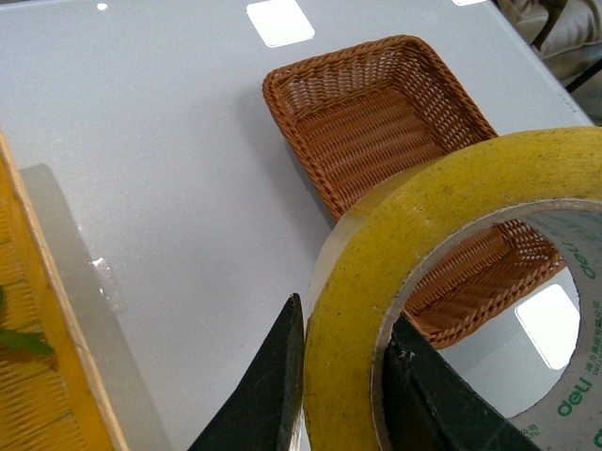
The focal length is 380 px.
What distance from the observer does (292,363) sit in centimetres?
7.4

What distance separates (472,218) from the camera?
7.8cm

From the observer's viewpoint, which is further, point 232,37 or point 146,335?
point 232,37

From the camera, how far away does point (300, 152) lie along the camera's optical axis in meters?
0.392

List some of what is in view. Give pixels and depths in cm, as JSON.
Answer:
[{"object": "glossy table", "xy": [169, 141], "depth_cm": 43.7}]

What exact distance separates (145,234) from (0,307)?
0.134 meters

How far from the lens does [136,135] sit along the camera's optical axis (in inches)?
16.96

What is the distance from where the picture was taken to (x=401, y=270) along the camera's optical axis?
7.9 centimetres

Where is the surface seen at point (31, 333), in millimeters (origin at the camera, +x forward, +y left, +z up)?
(315, 229, -88)

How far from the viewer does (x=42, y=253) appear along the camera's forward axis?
297 mm

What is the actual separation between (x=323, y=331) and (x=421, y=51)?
1.619 ft

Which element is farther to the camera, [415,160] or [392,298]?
[415,160]

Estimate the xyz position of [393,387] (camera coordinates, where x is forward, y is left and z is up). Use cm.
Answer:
(7.9, -2.0, -3.3)

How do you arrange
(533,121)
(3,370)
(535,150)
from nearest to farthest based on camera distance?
(535,150), (3,370), (533,121)

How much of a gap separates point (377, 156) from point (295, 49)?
206mm

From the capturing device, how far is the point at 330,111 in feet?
1.580

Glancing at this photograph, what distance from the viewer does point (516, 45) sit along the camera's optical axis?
635 millimetres

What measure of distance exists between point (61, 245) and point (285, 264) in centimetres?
22.2
